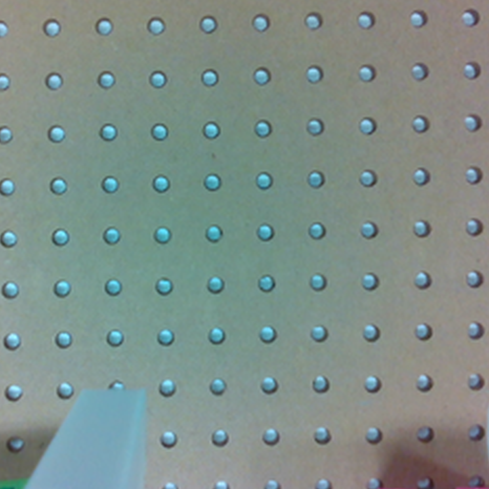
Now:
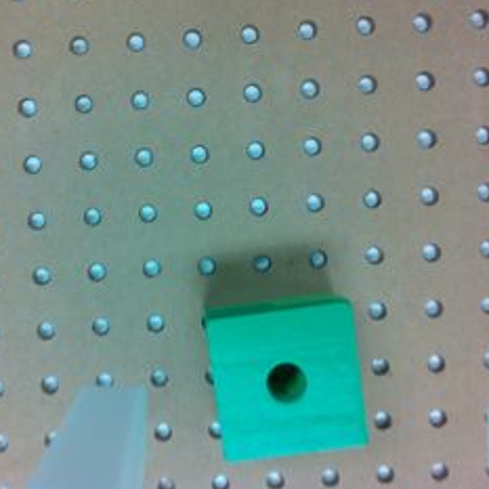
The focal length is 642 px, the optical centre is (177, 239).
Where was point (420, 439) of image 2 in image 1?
out of view
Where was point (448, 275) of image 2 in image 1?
[183, 461]
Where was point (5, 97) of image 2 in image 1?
out of view
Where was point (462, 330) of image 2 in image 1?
out of view
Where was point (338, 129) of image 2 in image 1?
[87, 324]
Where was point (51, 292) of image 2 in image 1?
out of view
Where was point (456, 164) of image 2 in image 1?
[191, 361]
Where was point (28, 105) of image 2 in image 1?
out of view
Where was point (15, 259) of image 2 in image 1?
out of view
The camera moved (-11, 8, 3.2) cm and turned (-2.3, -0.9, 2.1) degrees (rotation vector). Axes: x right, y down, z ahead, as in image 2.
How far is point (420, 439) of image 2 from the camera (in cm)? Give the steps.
Match in image 1: out of view, so can't triangulate
Estimated depth: about 29.7 cm
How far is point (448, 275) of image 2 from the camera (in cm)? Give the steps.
Match in image 1: (183, 461)
Lens distortion: small
Corrected for the turn = (183, 461) rotated by (2.3, 0.9, -2.1) degrees = (201, 432)
Shift in x = 201 - 448 = -247 px
Pixels from centre = 201 - 177 = 24 px
Depth = (focal length * move right - pixels from centre * move ahead) / shift = (642 * (-11) - 24 * 3.2) / (-247) = (-7062 - 76.8) / (-247) = -7138.8 / (-247) = 28.9 cm
